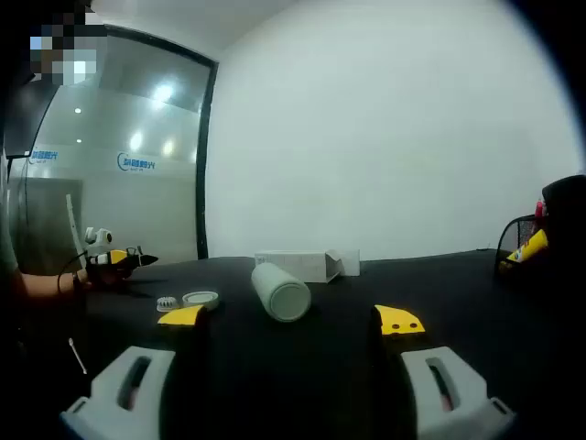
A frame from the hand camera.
Need depth of the box at (307, 265) from the camera. (in m) -> ~0.410 m
How far away does the lid at (200, 297) sit from the point where this was shot? (in m) -> ~0.274 m
Pick the farther one: the spot at pixel (166, 98) or the spot at pixel (359, 375). -> the spot at pixel (166, 98)
How far does the spot at pixel (374, 162) lie from the point of view of this shot? (in m) -> ~0.578 m
